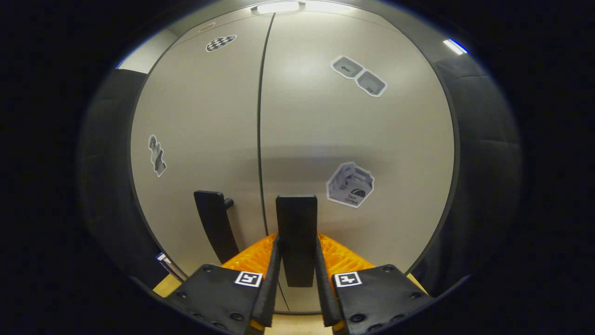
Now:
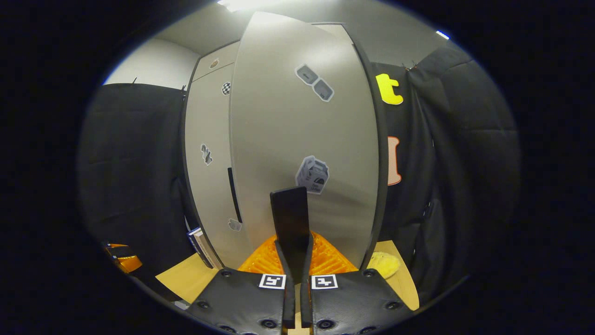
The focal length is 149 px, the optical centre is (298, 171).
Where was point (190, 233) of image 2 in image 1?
[160, 258]
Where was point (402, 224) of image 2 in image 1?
hidden
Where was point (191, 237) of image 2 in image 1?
[162, 262]
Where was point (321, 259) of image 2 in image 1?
on the gripper
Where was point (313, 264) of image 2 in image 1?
on the gripper
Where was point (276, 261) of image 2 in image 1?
on the gripper
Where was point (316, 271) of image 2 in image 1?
on the gripper
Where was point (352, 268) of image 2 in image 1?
on the gripper
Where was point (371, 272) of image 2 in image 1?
on the gripper
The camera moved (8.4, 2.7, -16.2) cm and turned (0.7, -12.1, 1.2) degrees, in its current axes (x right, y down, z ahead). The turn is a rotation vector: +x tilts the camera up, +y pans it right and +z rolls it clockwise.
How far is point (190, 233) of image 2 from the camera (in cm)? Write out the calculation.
Match in image 1: (160, 258)
Lens distortion: too large to triangulate
Estimated depth ≈ 47.3 cm
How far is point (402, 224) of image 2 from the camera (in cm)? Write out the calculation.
Match in image 1: hidden, so can't triangulate
Estimated depth ≈ 75.7 cm
